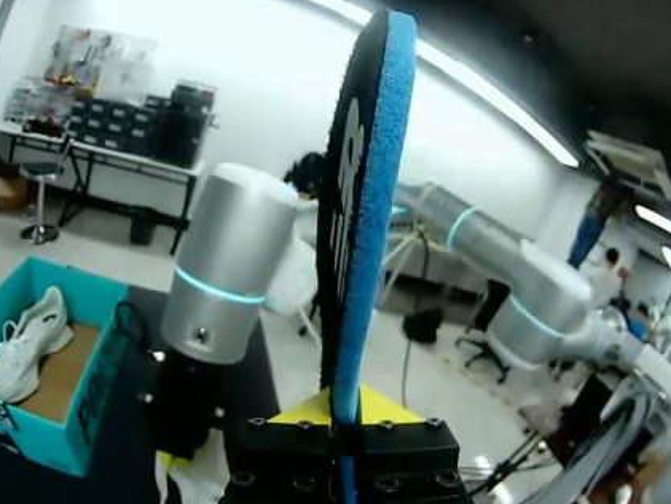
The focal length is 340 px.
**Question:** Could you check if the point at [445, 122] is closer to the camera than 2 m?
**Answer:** Nope

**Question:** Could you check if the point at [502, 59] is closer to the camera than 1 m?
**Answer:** Nope

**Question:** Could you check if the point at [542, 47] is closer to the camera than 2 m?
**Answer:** Nope

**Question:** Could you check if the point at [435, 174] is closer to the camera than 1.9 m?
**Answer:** Nope

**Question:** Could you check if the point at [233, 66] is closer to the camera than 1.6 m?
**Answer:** Nope

